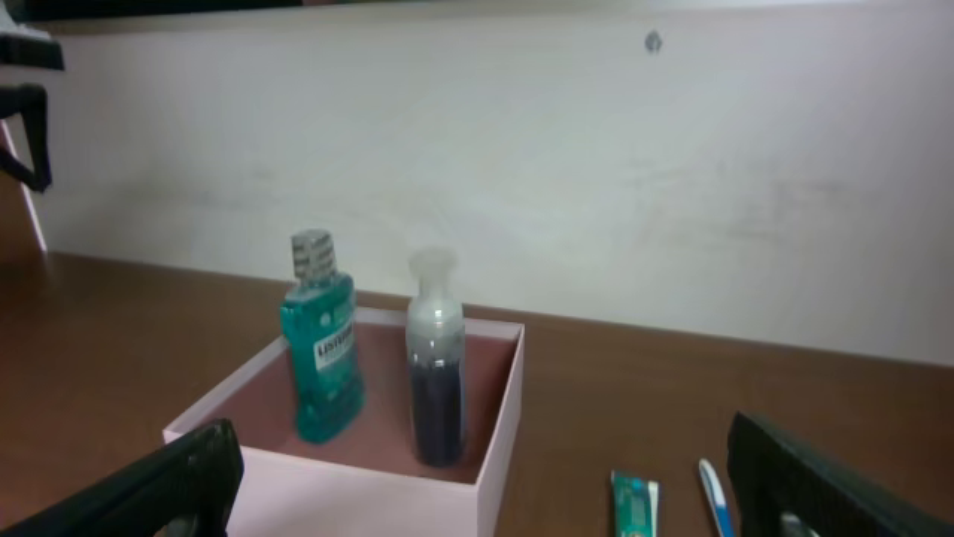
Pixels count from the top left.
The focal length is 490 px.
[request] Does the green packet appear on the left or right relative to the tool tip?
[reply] Right.
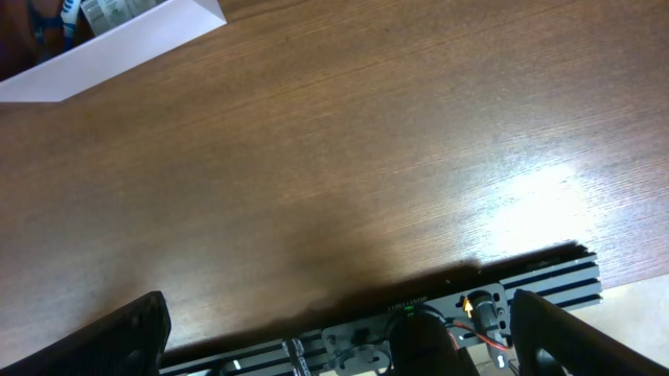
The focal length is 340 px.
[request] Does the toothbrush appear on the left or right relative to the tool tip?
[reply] Left.
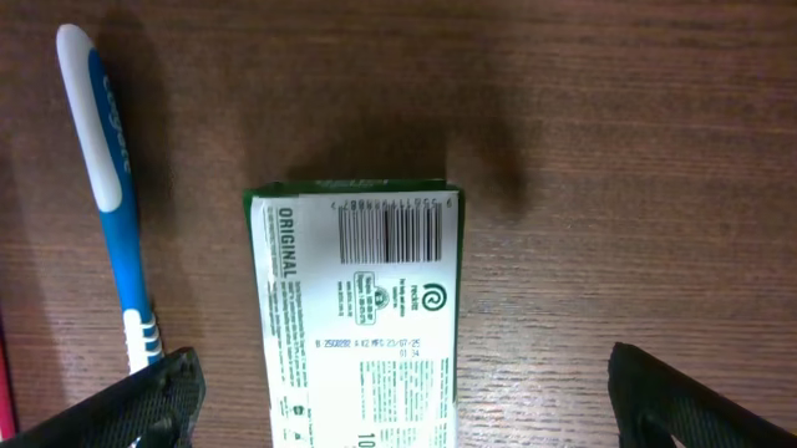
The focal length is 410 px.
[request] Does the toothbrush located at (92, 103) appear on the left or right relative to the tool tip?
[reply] Left.
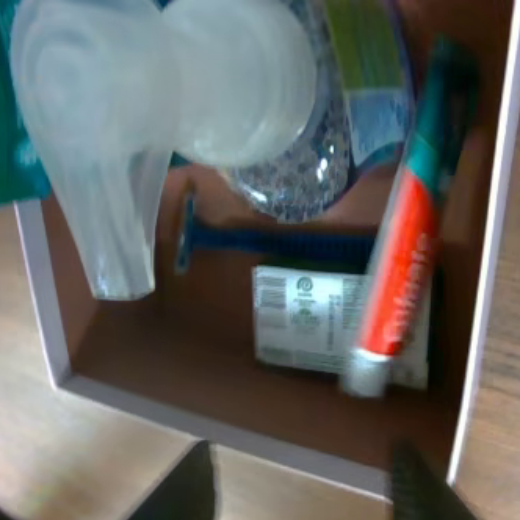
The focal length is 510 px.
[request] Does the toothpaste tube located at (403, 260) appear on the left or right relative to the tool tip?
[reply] Right.
